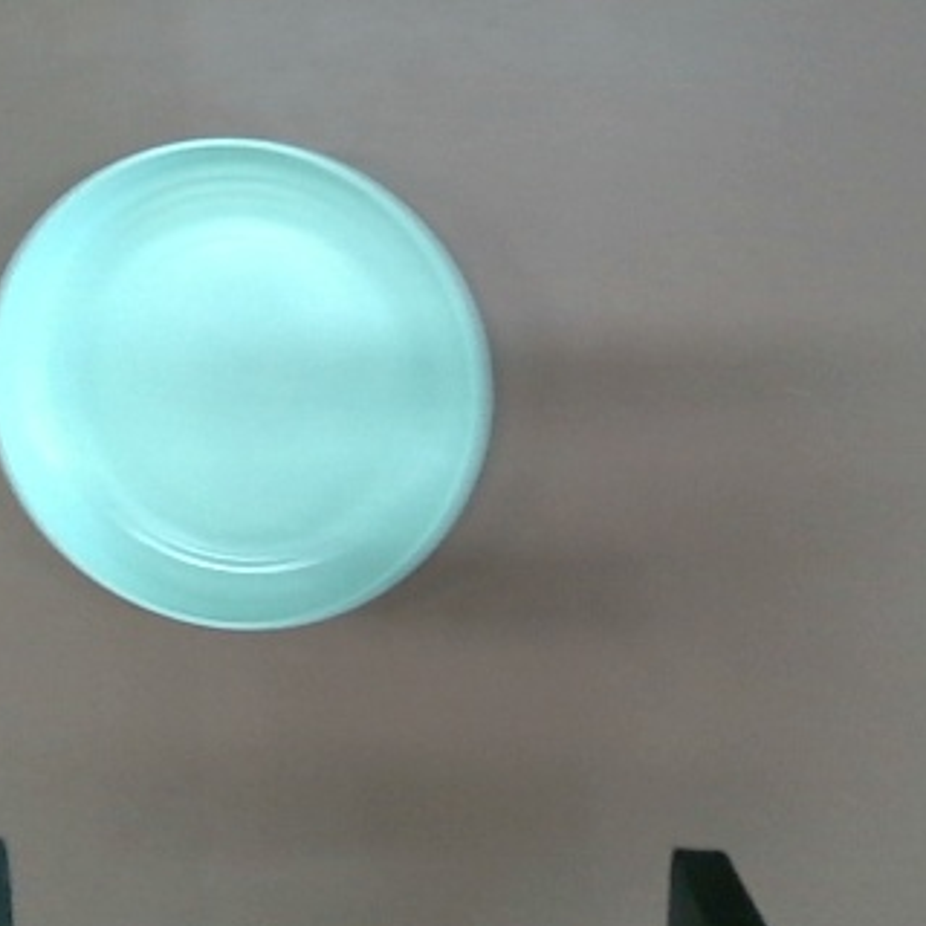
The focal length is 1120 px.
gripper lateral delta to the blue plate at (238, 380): left by 2.5 in
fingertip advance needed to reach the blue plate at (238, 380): 12.2 in
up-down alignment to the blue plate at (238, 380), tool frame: up by 2.3 in
